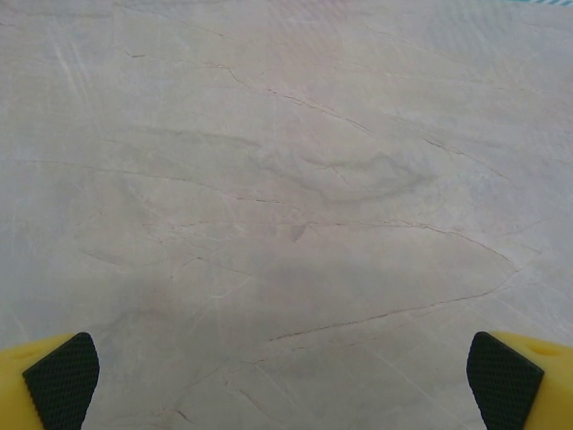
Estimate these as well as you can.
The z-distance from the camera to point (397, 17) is 0.311 metres.
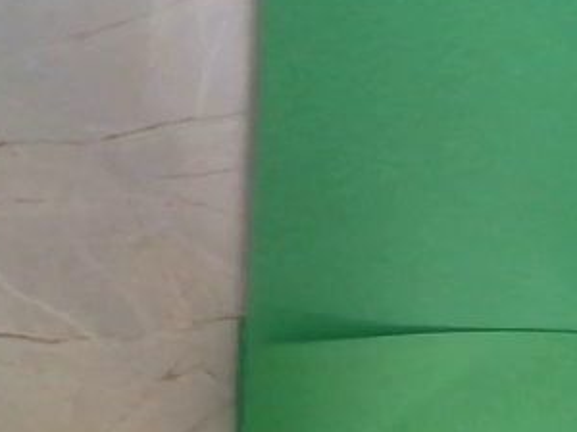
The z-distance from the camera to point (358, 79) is 0.095 metres.
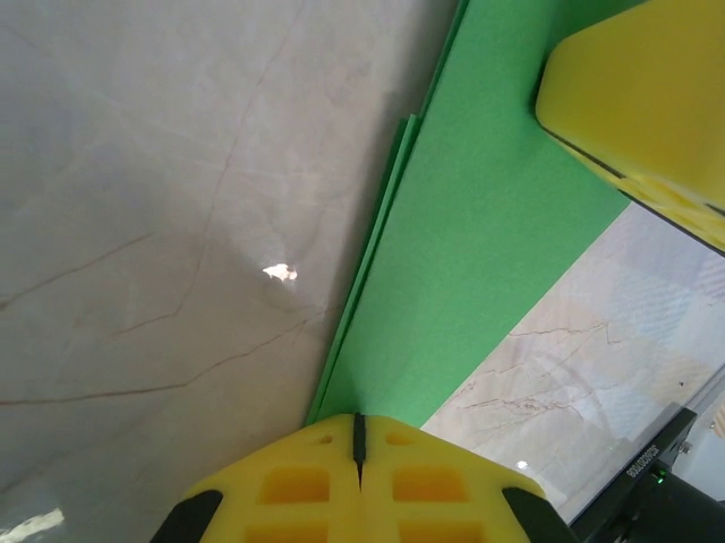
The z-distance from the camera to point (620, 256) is 0.154 metres.
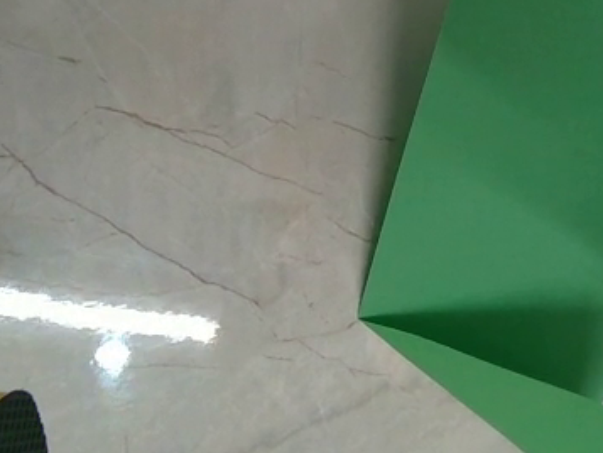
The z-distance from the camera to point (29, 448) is 0.096 metres.
